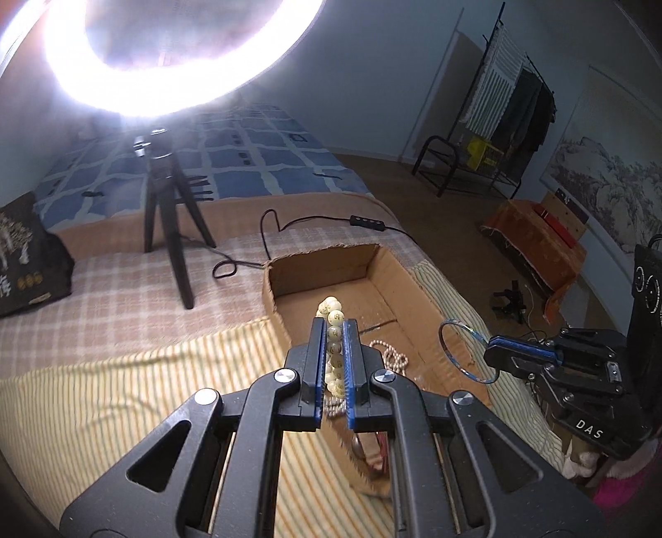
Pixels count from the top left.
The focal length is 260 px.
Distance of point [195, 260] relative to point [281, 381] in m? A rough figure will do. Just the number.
0.30
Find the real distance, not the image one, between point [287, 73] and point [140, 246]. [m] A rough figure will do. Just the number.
1.36
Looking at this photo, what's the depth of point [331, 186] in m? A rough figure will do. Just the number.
0.60
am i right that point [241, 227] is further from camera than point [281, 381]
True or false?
True.
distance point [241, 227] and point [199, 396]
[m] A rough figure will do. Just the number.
0.35
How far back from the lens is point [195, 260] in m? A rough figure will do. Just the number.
0.32
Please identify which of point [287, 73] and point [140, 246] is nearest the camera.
point [140, 246]
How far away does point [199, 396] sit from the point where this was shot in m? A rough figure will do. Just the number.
0.06
